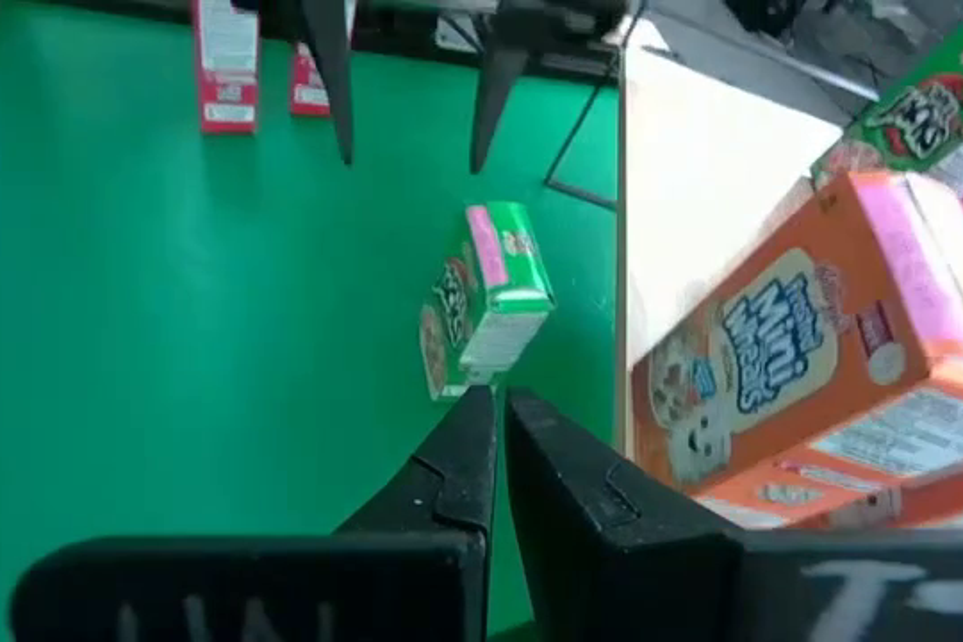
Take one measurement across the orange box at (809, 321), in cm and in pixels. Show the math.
Actual span ≈ 8.5 cm
Edges: (777, 227), (867, 492)
Span in pixels = √((867 - 777)² + (492 - 227)²) = 280 px
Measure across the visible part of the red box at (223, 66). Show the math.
Actual span ≈ 4.2 cm
Edges: (197, 66), (257, 66)
Span in pixels = 257 - 197 = 60 px
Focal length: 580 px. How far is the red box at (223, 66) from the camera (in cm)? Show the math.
Distance = focal length · actual span / span in pixels = 580 · 4.2 / 60 = 40.6 cm
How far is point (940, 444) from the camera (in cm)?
14.4
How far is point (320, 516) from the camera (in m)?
0.33
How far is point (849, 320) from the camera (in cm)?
15.1
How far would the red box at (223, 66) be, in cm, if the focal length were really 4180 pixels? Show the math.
Distance = focal length · actual span / span in pixels = 4180 · 4.2 / 60 = 292.6 cm
